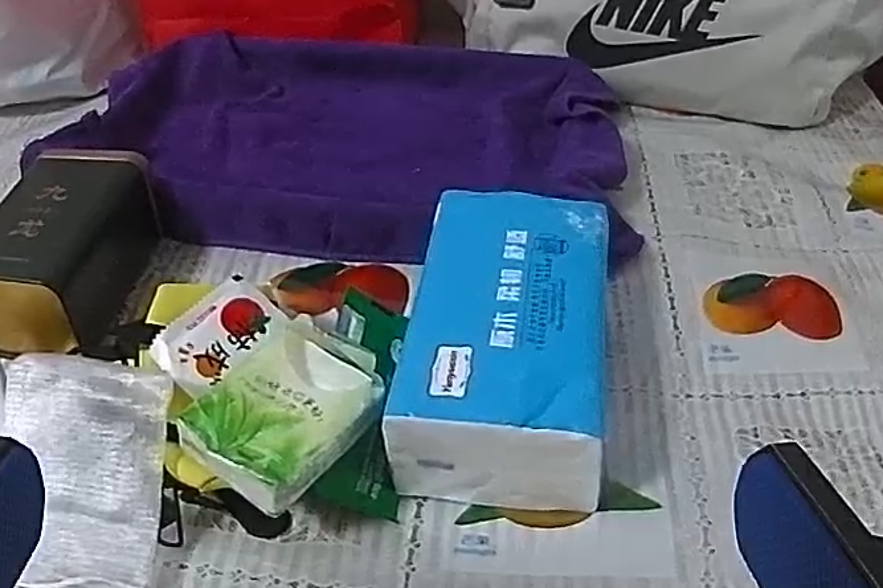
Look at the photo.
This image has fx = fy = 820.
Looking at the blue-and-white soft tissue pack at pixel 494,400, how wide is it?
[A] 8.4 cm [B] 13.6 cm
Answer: A
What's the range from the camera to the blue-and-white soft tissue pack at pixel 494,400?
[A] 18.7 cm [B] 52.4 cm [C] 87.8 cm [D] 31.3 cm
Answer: D
